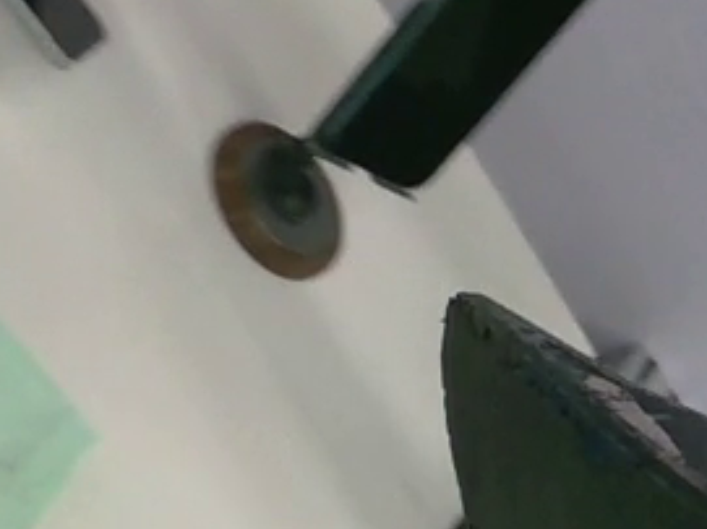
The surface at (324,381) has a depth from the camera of 599 mm.
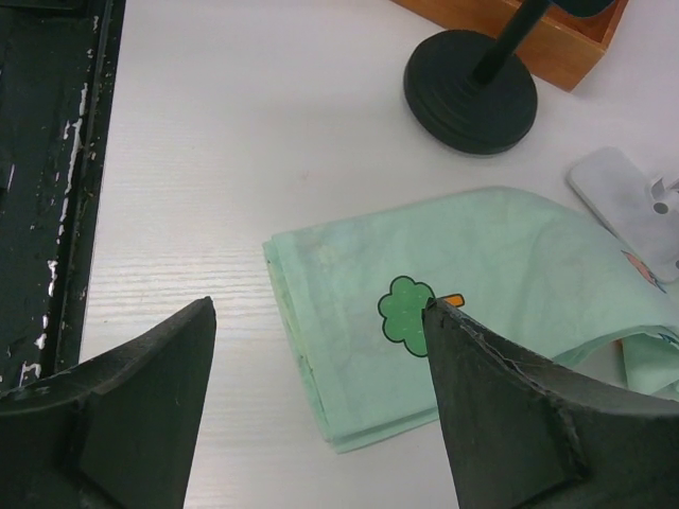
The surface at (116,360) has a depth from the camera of 91 mm.
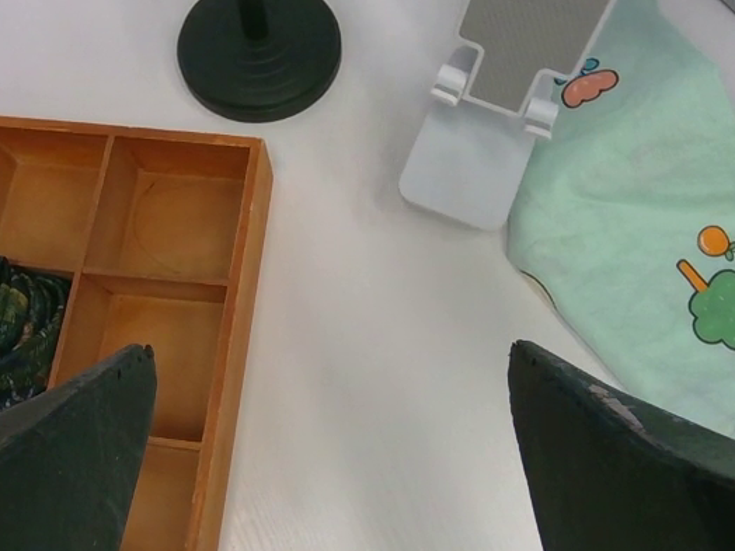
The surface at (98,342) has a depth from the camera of 344 mm.
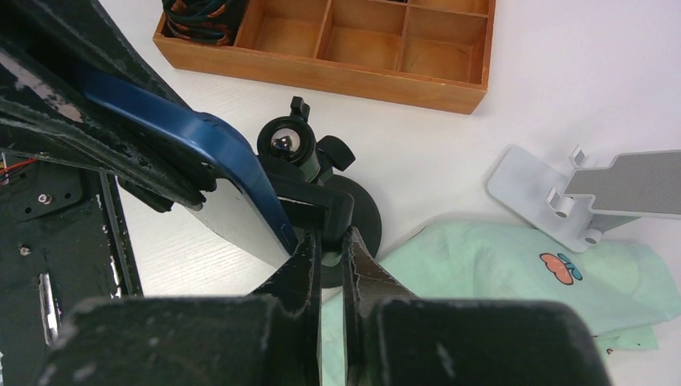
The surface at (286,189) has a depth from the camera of 135 mm.
